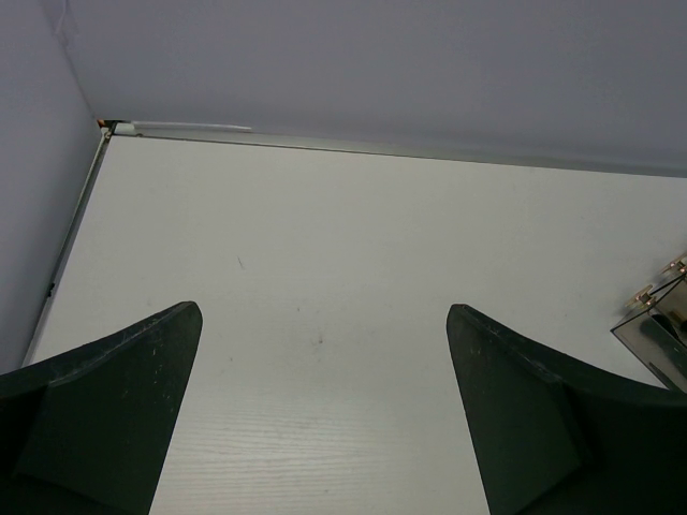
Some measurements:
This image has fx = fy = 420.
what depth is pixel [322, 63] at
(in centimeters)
54.1 cm
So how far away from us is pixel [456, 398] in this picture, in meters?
0.441 m
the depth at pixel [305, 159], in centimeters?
59.8 cm
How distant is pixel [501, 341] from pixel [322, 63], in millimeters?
522 mm
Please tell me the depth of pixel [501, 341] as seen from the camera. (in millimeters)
104 mm
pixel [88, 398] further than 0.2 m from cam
nope
